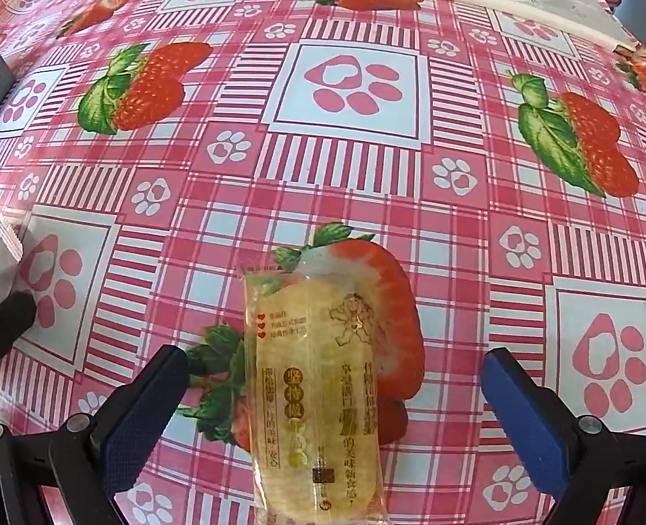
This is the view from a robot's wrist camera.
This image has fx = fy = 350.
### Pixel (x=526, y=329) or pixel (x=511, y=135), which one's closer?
pixel (x=526, y=329)

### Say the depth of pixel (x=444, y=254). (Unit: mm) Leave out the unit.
124

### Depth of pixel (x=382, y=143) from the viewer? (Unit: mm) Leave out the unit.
141

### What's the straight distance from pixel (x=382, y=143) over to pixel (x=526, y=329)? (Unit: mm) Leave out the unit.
96

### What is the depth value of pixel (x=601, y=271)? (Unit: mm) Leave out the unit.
118

